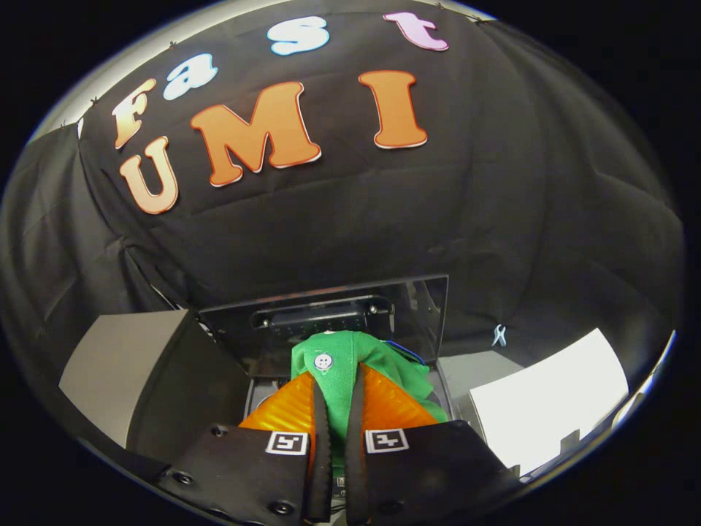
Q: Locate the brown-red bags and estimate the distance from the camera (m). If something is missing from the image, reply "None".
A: None
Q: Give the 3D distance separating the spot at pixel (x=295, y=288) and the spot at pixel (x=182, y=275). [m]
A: The distance is about 0.625 m.
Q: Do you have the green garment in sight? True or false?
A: True
